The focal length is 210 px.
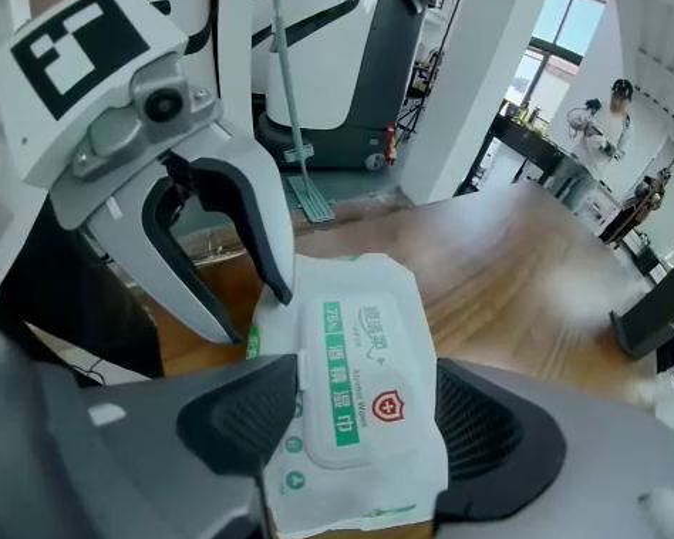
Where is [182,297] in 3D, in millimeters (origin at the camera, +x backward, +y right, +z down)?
(-95, -75, 15)

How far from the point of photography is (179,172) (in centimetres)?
10.2

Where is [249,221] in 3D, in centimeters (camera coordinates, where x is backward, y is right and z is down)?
(-10.9, -4.7, -2.5)

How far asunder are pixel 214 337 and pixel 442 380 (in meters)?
0.110

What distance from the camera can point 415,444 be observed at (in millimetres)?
87

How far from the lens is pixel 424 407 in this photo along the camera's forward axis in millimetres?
97

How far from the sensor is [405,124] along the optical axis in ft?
4.735

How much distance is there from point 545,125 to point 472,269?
1716 millimetres

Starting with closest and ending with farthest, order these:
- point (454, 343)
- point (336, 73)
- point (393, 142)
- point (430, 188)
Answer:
point (454, 343) < point (336, 73) < point (430, 188) < point (393, 142)

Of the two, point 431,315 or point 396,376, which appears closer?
point 396,376

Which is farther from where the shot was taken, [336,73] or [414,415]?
[336,73]

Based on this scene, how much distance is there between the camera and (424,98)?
124.7 cm

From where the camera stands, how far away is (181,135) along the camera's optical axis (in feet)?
0.281

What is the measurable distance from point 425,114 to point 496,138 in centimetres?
59.1

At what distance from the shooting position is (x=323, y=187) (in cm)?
105.5

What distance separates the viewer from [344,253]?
0.229 m

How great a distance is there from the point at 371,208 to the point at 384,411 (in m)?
0.995
